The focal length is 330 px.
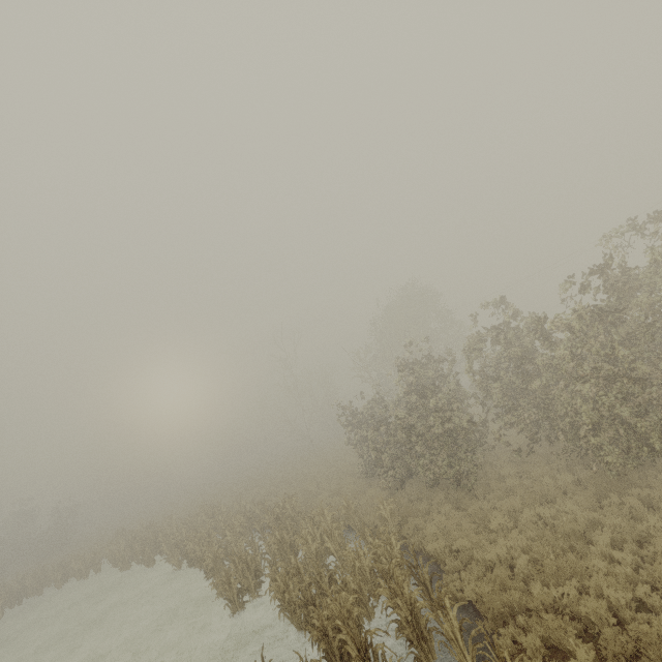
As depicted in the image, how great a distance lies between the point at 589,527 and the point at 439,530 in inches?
165

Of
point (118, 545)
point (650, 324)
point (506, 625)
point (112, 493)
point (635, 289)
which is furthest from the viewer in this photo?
point (112, 493)

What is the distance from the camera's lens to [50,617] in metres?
20.3

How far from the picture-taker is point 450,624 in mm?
6559

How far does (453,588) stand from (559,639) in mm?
2695

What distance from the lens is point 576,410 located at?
456 inches

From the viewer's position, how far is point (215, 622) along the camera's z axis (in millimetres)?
12688

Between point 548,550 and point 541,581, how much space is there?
2.38 feet

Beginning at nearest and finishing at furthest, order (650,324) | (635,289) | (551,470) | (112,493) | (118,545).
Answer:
(650,324), (635,289), (551,470), (118,545), (112,493)

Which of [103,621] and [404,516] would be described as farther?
[103,621]

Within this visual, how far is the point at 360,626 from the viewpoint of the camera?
772 cm

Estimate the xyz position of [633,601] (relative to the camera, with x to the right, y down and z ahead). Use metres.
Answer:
(5.78, 5.16, 6.32)

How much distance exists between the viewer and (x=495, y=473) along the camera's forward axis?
44.2ft

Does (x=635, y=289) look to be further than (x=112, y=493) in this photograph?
No

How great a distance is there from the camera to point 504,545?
30.6 ft

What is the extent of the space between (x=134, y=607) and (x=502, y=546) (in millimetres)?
18863

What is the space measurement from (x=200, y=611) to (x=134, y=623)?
4285 mm

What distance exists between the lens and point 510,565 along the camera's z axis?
8945 millimetres

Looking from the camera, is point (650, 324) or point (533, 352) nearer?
point (650, 324)

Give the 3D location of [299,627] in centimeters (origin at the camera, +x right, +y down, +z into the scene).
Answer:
(-92, 863, 964)

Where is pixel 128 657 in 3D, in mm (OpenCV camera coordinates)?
(-7809, 12602, 12781)

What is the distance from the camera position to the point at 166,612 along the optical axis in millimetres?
15156
